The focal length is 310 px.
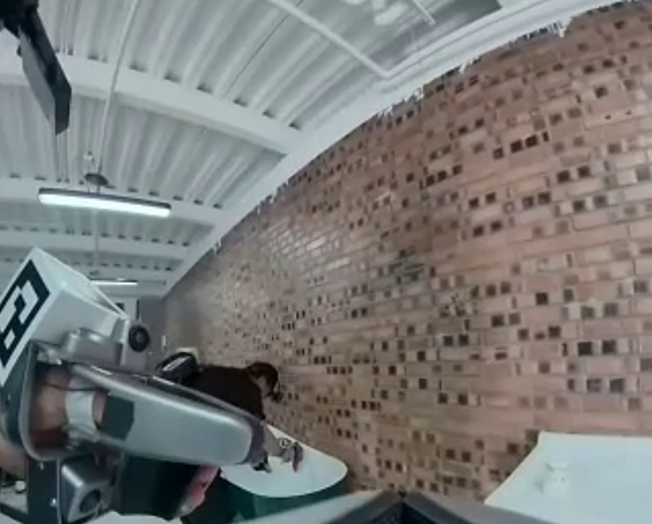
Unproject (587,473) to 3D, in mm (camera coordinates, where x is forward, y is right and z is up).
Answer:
(516, 707, -564)

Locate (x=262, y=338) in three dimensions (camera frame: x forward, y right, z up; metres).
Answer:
(2.486, -0.525, -0.601)

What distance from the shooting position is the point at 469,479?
93.6 cm

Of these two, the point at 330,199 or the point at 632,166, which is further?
the point at 330,199

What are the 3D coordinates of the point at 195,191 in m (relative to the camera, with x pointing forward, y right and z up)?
(3.624, -1.492, 0.825)

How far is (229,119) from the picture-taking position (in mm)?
2307

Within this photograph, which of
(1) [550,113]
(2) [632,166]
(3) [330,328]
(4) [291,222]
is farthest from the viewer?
(4) [291,222]

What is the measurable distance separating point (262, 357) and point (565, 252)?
2.229 m

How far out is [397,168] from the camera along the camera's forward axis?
1576mm

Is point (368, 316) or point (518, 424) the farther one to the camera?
point (368, 316)

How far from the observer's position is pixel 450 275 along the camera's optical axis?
3.970 feet

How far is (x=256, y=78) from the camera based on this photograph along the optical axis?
2.146 metres

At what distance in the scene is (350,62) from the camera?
1.974 meters

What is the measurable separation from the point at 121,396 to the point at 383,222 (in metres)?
1.524

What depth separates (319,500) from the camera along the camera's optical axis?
1.202 m

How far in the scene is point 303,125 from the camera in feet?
8.635

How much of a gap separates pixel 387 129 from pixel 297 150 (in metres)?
0.980

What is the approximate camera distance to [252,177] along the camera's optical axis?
3.375 m

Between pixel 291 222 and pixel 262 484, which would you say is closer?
pixel 262 484

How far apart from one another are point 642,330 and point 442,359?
2.494ft

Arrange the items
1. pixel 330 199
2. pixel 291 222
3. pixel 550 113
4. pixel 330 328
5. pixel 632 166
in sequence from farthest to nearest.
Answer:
pixel 291 222, pixel 330 199, pixel 330 328, pixel 550 113, pixel 632 166

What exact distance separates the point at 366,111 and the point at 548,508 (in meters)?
2.095

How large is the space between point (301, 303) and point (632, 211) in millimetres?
1841
